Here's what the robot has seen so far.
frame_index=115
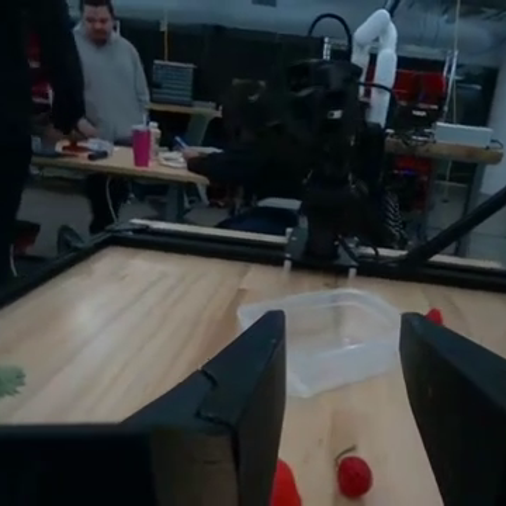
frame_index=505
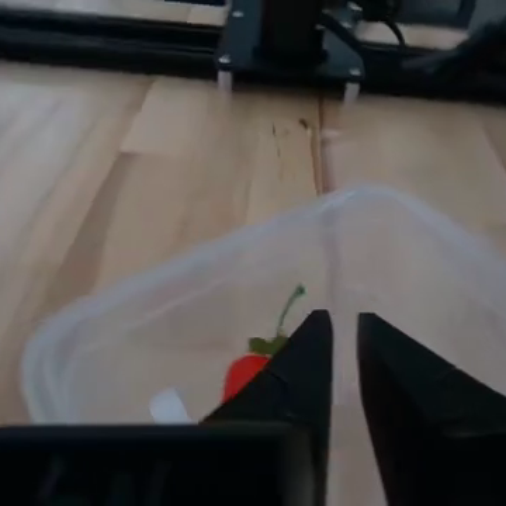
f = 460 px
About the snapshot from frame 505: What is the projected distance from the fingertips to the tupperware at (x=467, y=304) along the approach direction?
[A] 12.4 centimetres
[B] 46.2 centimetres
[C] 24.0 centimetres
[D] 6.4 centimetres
A
